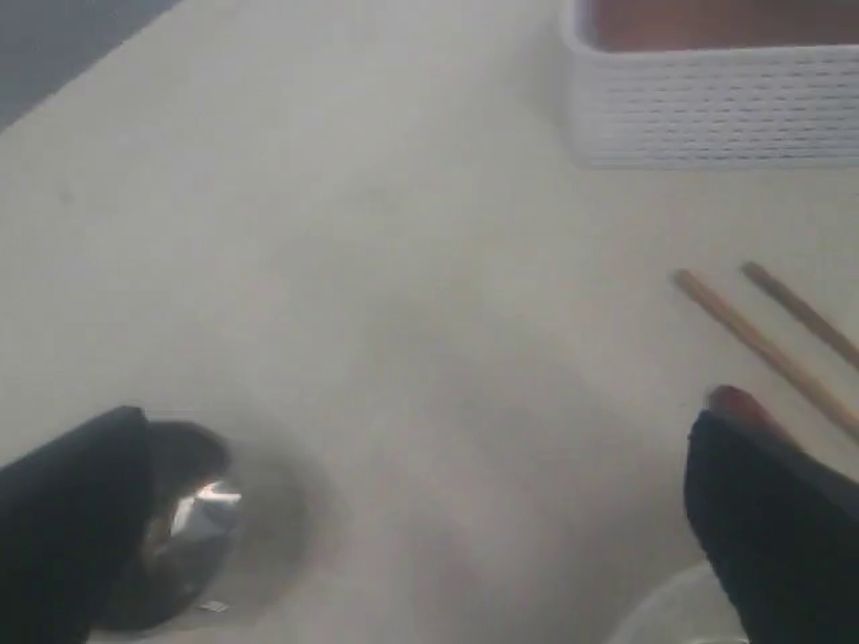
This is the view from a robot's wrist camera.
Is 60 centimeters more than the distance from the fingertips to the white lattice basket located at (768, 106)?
yep
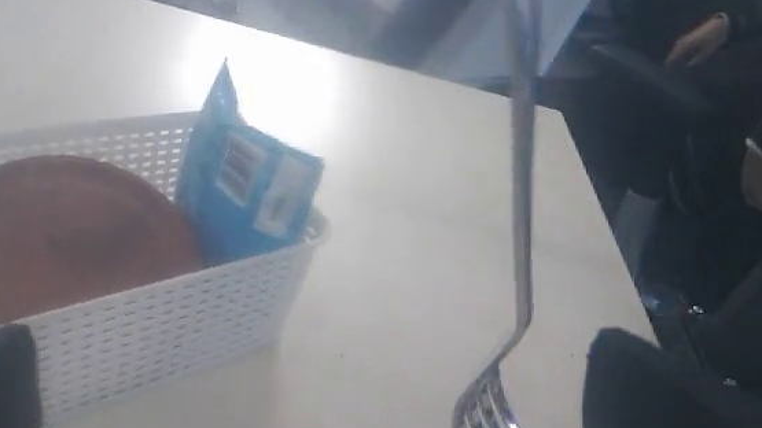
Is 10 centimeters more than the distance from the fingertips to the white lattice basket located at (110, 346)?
nope
